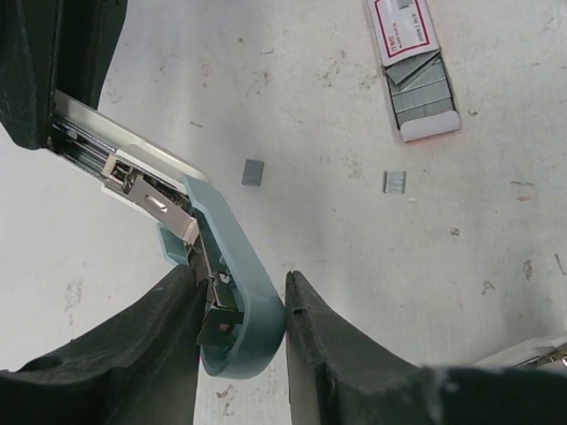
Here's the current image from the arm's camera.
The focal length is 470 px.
- depth of the spot at (137, 50) (millimeters): 410
- camera-nearest of the spot at (402, 131) and the spot at (12, 39): spot at (12, 39)
- less depth (the spot at (111, 132) vs the spot at (126, 223)): spot at (111, 132)
